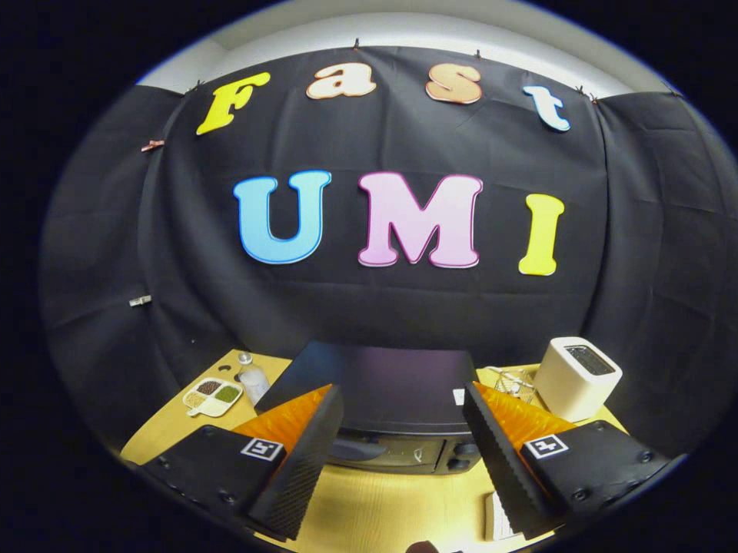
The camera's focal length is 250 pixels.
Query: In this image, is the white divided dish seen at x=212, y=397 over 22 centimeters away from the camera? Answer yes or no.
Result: yes
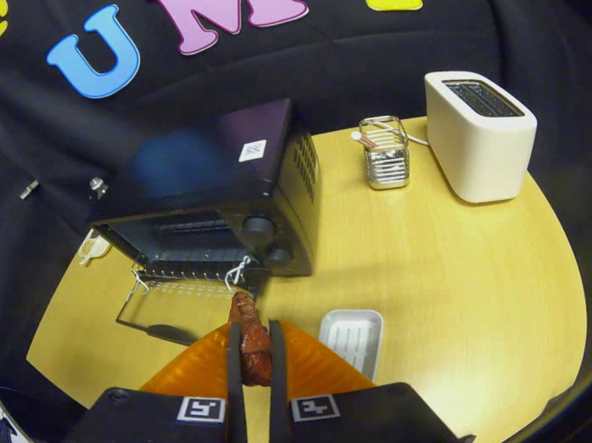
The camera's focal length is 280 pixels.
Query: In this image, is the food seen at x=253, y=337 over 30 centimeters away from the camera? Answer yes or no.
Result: no
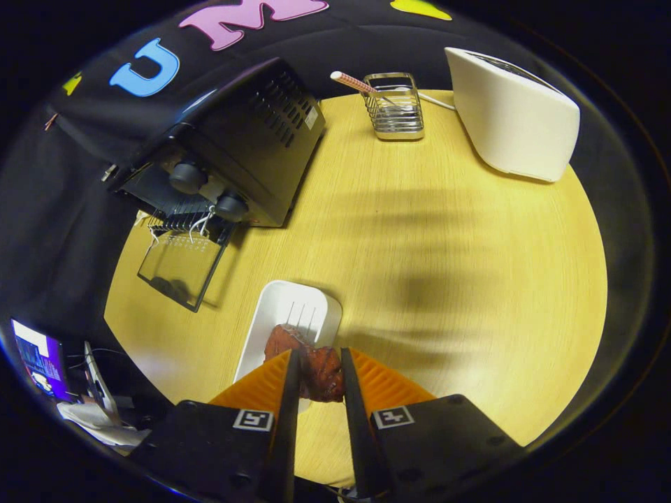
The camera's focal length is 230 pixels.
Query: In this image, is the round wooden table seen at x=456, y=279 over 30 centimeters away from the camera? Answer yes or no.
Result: no
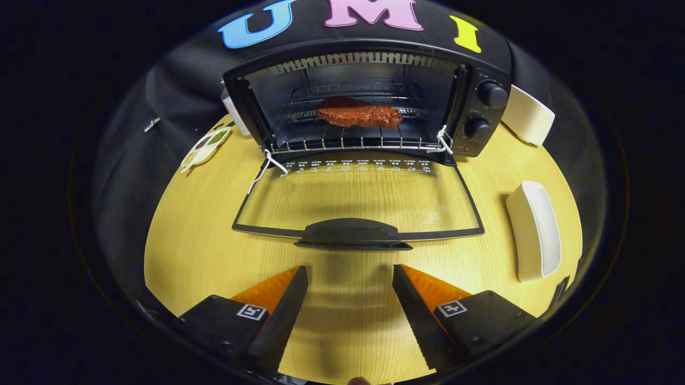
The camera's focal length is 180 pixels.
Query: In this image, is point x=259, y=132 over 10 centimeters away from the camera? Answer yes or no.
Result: yes
